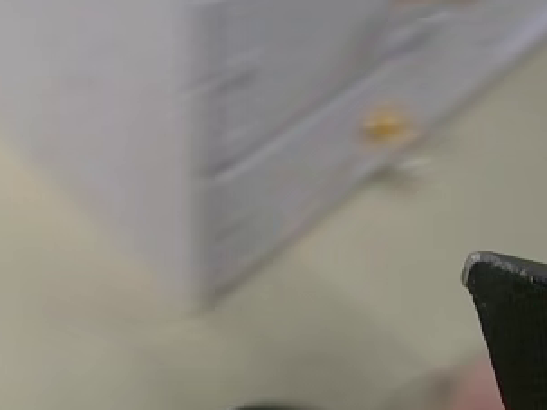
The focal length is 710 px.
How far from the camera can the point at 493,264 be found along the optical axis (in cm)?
9.9

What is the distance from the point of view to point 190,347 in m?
0.216

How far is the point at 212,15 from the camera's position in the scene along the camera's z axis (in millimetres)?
151

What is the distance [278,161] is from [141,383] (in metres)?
0.076

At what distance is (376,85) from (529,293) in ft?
0.470

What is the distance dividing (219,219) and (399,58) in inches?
3.02

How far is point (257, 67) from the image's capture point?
172mm

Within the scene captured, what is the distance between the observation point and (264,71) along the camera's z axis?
17.5cm

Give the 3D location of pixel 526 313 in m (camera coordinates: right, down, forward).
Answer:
(0.030, 0.013, 0.092)

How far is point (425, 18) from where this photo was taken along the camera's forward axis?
22.7 cm

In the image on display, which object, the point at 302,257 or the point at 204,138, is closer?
the point at 204,138

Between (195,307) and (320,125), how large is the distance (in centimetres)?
6.9

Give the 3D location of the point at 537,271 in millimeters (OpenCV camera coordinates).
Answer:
(32, 8, 92)

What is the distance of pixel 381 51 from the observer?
0.707ft

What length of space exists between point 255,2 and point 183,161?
0.045 m

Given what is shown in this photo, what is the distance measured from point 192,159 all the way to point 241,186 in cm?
2.3

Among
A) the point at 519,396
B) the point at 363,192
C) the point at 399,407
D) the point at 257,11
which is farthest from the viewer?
the point at 363,192

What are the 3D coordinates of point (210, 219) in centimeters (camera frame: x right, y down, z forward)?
(-1.8, 0.4, 20.0)

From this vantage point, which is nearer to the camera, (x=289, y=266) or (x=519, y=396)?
(x=519, y=396)

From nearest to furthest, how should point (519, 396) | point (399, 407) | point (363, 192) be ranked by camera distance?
point (519, 396), point (399, 407), point (363, 192)

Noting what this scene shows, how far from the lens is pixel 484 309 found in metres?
0.101

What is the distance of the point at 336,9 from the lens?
0.607 feet
